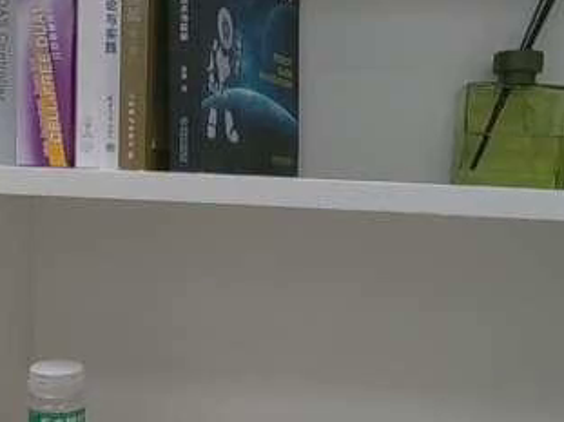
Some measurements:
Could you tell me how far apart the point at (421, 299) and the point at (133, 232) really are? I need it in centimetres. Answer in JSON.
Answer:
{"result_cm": 27.4}
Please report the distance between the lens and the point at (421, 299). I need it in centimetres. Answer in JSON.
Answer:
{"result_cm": 66.1}
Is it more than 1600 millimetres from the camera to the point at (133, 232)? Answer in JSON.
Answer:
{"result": false}
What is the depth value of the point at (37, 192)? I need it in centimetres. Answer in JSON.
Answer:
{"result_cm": 43.5}
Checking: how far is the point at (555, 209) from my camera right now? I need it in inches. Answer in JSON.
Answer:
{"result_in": 15.6}
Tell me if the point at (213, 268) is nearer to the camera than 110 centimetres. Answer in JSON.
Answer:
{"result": true}
